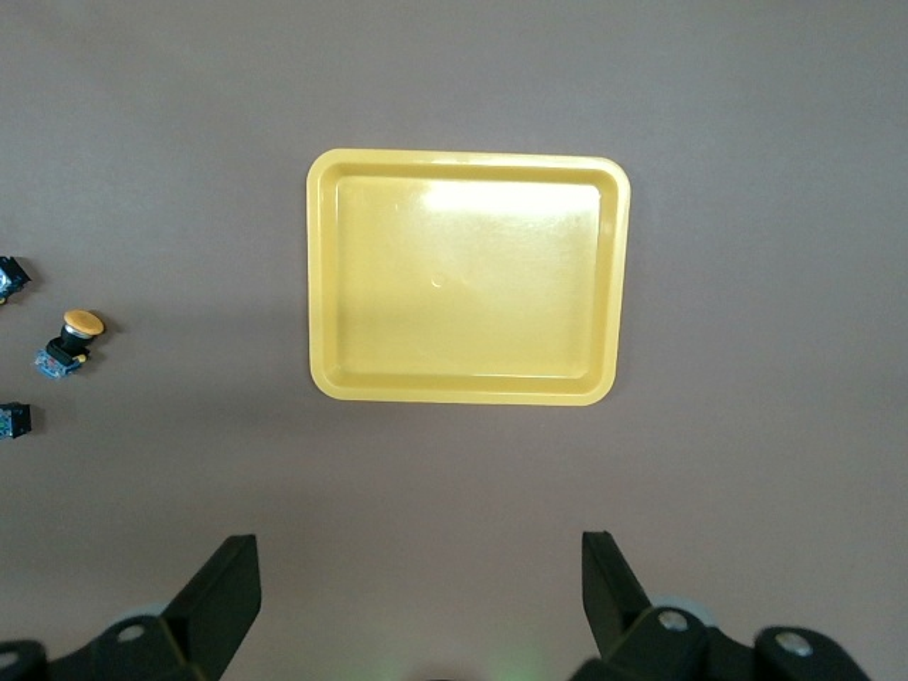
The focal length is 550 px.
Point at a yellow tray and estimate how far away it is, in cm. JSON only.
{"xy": [468, 270], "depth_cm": 60.4}
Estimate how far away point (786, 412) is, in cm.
63.3
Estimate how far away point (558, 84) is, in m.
0.568
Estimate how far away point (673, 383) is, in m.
0.627
